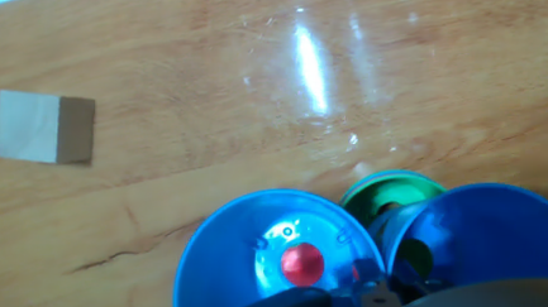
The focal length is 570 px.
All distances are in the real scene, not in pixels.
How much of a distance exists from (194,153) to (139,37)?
0.10 meters

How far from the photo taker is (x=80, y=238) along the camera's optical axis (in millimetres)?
466

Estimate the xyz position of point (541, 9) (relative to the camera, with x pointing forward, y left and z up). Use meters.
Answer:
(0.399, -0.188, 0.101)

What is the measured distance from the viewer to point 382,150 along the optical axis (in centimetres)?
42.2

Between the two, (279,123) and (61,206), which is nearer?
(279,123)

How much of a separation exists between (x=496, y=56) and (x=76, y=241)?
1.158 feet

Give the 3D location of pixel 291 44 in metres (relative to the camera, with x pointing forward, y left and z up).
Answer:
(0.429, -0.013, 0.082)

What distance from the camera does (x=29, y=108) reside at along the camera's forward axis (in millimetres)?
410

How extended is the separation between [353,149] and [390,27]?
94 mm

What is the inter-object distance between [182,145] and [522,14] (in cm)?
26.7

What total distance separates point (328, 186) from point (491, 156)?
120mm

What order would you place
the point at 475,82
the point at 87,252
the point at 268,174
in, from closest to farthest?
the point at 475,82
the point at 268,174
the point at 87,252

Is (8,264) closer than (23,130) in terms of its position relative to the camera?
No

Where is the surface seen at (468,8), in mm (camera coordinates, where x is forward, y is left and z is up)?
(407, -140, 104)

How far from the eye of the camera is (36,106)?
40.9 cm

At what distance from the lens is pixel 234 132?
17.33 inches

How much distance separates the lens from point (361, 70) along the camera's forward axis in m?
0.42

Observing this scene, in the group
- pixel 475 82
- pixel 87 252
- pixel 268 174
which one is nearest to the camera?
pixel 475 82

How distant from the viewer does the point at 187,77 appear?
0.44 m

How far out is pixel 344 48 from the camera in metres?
0.42

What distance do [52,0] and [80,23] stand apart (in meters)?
0.03

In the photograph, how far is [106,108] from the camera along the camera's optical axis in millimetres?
456
